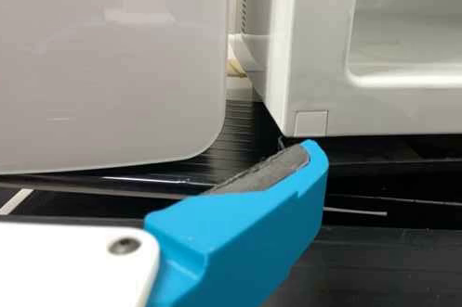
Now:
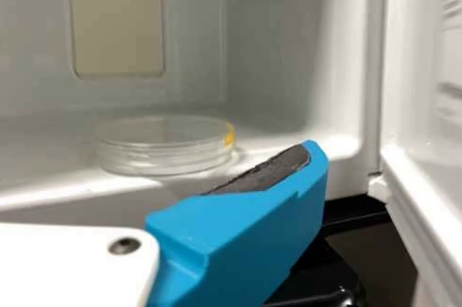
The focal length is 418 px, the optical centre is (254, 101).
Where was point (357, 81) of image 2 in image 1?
out of view
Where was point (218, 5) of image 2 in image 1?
out of view
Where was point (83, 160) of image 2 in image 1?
[429, 49]
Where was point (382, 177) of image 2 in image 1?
out of view
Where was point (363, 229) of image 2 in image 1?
out of view
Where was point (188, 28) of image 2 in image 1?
out of view
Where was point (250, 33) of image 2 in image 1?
out of view
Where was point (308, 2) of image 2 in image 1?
out of view
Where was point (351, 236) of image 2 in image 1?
out of view
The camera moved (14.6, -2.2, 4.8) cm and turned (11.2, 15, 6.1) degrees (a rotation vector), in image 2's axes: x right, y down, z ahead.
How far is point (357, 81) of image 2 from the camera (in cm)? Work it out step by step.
Match in image 1: out of view, so can't triangulate
Depth ≈ 28.8 cm
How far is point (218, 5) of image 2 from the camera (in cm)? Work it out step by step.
Match in image 1: out of view, so can't triangulate
Depth ≈ 49.2 cm
